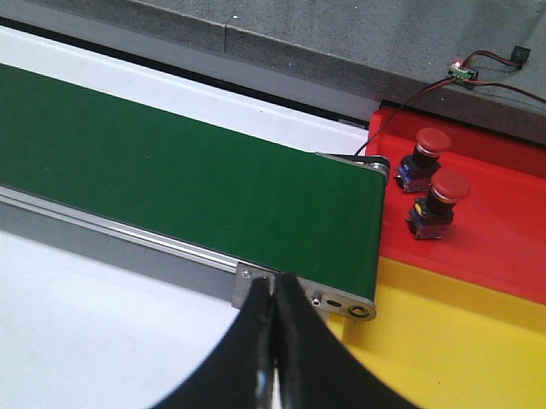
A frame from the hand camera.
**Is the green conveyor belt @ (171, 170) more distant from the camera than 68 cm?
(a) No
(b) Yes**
(a) No

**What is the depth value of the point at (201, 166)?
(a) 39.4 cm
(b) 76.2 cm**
(a) 39.4 cm

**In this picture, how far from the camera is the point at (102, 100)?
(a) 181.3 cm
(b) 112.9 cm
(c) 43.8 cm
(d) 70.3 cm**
(c) 43.8 cm

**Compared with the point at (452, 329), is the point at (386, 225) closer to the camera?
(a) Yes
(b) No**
(b) No

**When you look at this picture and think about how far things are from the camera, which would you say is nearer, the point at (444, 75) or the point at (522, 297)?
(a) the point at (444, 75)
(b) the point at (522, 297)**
(b) the point at (522, 297)

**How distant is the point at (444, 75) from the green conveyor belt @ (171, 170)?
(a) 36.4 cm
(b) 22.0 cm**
(a) 36.4 cm

